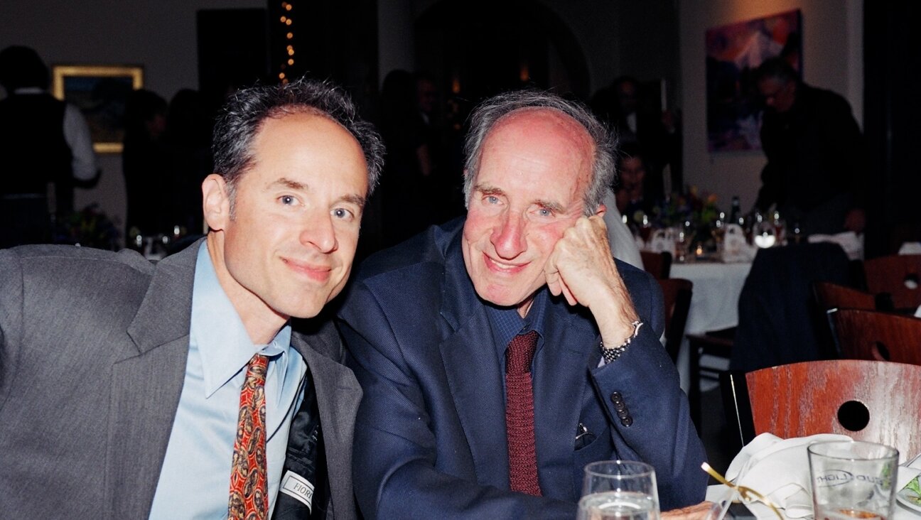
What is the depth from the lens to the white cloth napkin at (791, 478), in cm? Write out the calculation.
Edge pixels: (725, 475), (850, 438)
Real span parallel to the image plane ~ 19.8 cm
Apparent span = sqrt((850 - 725)**2 + (475 - 438)**2) = 130 px
Focal length ~ 920 px
Distance from the camera = focal length * real span / apparent span = 920 * 19.8 / 130 = 140.1 cm
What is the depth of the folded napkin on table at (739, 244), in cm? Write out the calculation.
Edge pixels: (736, 223), (736, 263)
Real span parallel to the image plane ~ 22.0 cm
Apparent span = 263 - 223 = 40 px
Distance from the camera = focal length * real span / apparent span = 920 * 22.0 / 40 = 506.0 cm
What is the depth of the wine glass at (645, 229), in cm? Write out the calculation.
Edge pixels: (647, 214), (645, 242)
Real span parallel to the image plane ~ 16.9 cm
Apparent span = sqrt((647 - 645)**2 + (242 - 214)**2) = 28 px
Distance from the camera = focal length * real span / apparent span = 920 * 16.9 / 28 = 555.3 cm
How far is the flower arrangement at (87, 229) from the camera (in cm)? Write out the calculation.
Edge pixels: (53, 227), (121, 236)
Real span parallel to the image plane ~ 36.8 cm
Apparent span = sqrt((121 - 53)**2 + (236 - 227)**2) = 69 px
Distance from the camera = focal length * real span / apparent span = 920 * 36.8 / 69 = 490.7 cm
